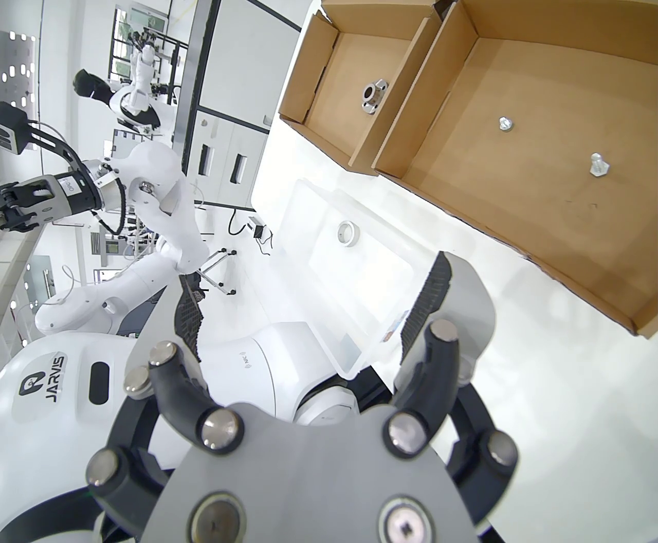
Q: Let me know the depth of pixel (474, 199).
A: 0.300 m
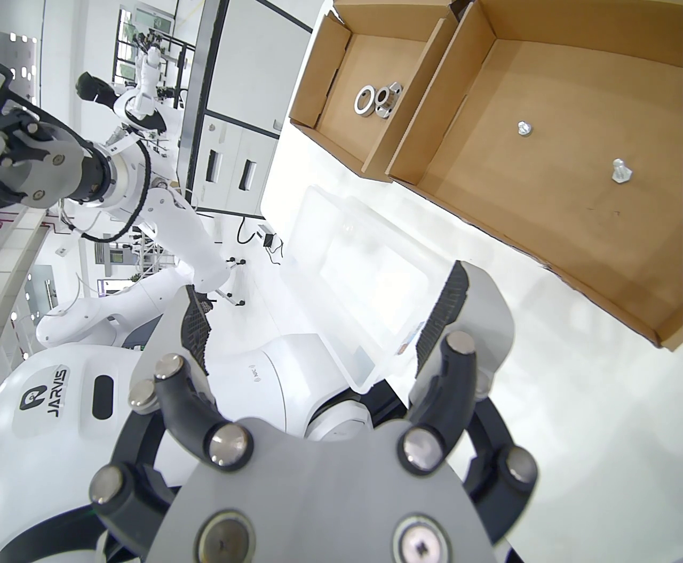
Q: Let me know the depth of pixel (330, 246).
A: 0.549 m
